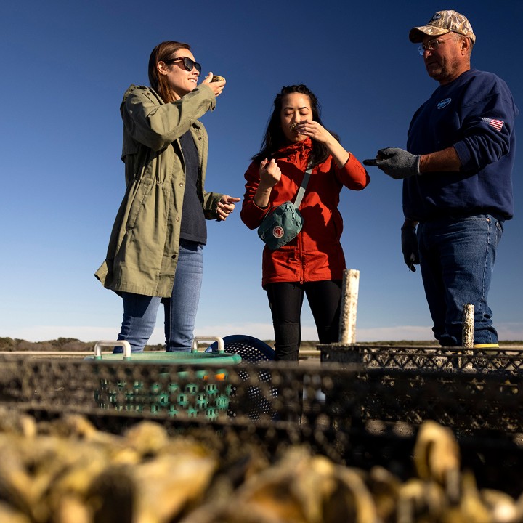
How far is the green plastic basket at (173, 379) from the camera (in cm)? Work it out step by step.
Endpoints: (85, 359), (241, 359)
Physical span ≈ 35.8 cm
Apparent span = 241 - 85 = 156 px
Focal length ≈ 530 px
Depth = focal length * physical span / apparent span = 530 * 35.8 / 156 = 121.6 cm
